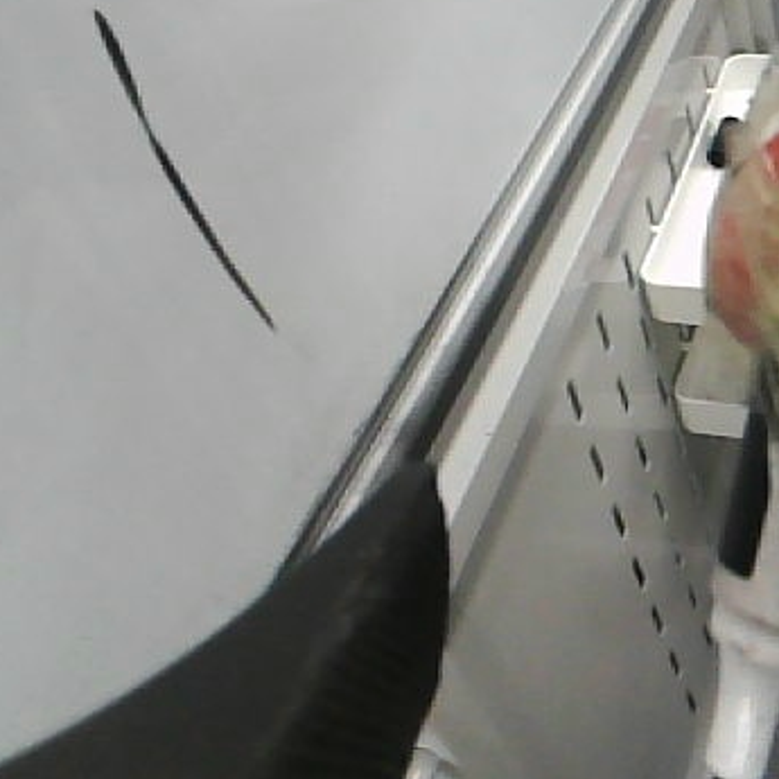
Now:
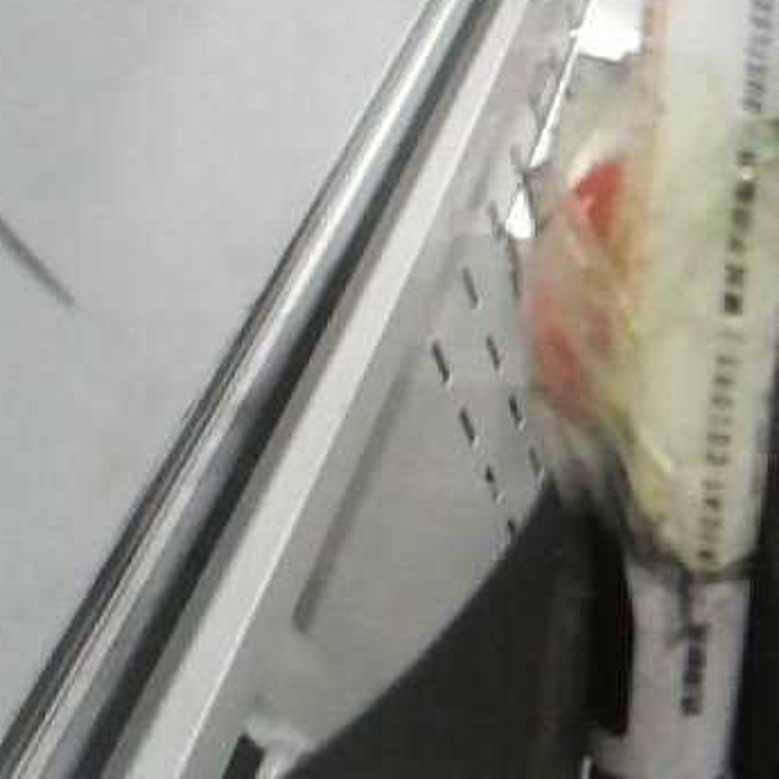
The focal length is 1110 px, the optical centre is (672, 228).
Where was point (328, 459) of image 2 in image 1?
[476, 480]
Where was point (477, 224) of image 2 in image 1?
[611, 272]
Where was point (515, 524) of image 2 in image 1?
[640, 564]
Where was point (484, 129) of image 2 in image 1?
[620, 181]
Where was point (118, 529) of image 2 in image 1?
[302, 528]
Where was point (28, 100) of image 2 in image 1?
[246, 156]
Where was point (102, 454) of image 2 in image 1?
[292, 462]
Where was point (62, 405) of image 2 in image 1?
[262, 416]
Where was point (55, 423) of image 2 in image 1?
[256, 431]
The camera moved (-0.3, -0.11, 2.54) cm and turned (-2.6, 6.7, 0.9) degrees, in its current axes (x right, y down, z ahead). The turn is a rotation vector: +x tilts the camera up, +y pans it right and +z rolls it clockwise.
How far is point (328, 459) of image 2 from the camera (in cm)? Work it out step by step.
In image 1: (476, 480)
Lens distortion: small
Without the rotation = (476, 480) rotated by (2.6, -6.7, -0.9) degrees = (345, 438)
Shift in y = 438 - 459 = -21 px
Pixels from centre = 438 - 228 = 210 px
Depth = (focal length * move down - pixels from centre * move ahead) / shift = (1110 * (-0.11) - 210 * 2.54) / (-21) = (-122.1 - 533.4) / (-21) = -655.5 / (-21) = 31.2 cm
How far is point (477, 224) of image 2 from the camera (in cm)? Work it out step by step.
In image 1: (611, 272)
Lens distortion: small
Without the rotation = (611, 272) rotated by (2.6, -6.7, -0.9) degrees = (480, 224)
Shift in x = 480 - 477 = 3 px, too small to triangulate
Estimated depth: about 46.8 cm
